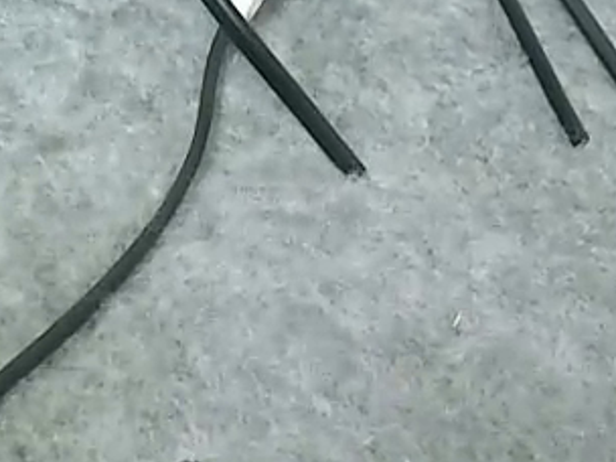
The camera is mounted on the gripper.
does the camera sit more than 0.38 m from point (238, 128)
Answer: Nope.
0.09 m — is point (471, 112) closer than that to the camera?
Answer: Nope.
How far is point (471, 112) to point (142, 102) (m)? No need to be exact.
Answer: Roughly 0.08 m in a straight line.
In terms of distance to the camera, which is greater: point (436, 252) or point (460, 11)?
Answer: I think point (460, 11).
